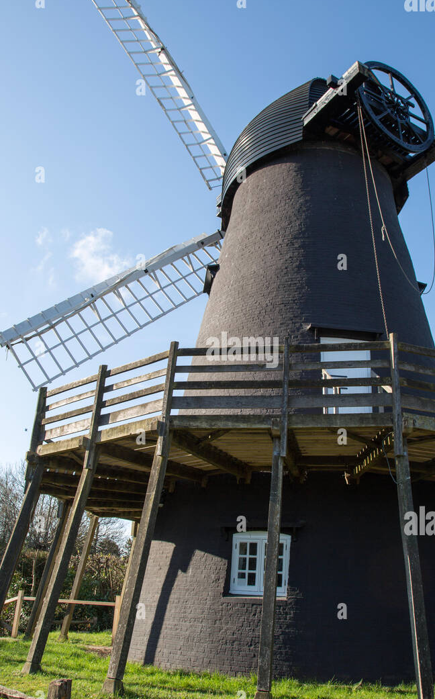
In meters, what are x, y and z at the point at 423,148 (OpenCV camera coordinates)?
(4.75, -4.63, 13.30)

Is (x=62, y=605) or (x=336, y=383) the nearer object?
(x=336, y=383)

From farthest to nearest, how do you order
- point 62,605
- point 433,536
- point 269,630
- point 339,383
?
point 62,605, point 433,536, point 339,383, point 269,630

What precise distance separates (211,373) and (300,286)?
2448 mm

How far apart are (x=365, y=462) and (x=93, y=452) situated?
4.36 meters

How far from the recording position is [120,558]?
2484 centimetres

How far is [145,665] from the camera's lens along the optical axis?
965cm

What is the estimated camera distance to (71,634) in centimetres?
1462

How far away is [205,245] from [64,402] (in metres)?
10.5

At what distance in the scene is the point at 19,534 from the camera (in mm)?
10174

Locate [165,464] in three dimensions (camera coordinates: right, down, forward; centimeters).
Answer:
(-73, 162, 801)

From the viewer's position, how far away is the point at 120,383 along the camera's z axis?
9.21m

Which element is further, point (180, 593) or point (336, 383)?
point (180, 593)

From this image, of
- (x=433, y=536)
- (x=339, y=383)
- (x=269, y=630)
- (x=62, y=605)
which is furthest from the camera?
(x=62, y=605)

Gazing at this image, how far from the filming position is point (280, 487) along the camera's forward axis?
7.53 m

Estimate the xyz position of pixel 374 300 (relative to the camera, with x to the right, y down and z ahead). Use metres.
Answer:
(3.10, -0.96, 11.22)

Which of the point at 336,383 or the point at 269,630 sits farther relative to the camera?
the point at 336,383

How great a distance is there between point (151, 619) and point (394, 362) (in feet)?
21.1

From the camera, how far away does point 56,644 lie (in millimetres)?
12024

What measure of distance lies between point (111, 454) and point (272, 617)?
12.4ft

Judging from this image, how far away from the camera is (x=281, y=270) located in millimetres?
11632

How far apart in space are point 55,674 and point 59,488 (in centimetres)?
492

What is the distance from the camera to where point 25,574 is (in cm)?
2429
